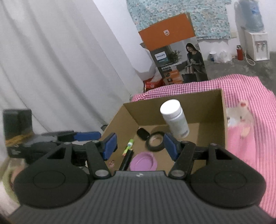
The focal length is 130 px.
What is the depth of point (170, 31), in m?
0.902
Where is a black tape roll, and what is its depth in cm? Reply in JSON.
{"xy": [154, 141], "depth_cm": 38.2}
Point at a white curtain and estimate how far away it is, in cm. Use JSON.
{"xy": [51, 68], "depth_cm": 93.7}
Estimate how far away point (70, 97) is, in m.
1.103
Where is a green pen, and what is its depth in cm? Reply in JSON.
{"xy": [129, 146], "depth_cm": 41.0}
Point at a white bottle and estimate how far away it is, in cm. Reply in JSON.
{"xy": [175, 119], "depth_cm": 30.0}
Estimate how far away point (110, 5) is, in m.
1.166
